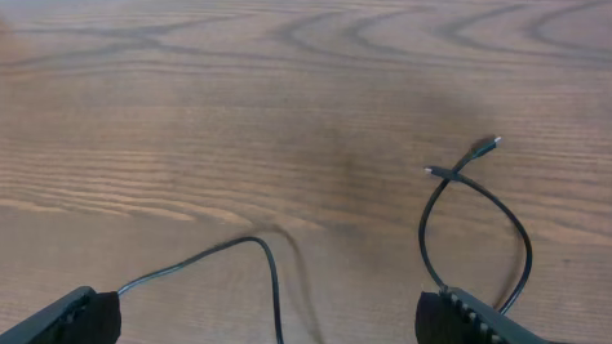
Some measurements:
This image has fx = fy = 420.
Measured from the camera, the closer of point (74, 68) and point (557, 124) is point (557, 124).
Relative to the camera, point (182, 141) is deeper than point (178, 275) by 6.5 centimeters.
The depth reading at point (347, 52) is 50.8 centimeters.
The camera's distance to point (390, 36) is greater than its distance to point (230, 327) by 12.2 centimeters.
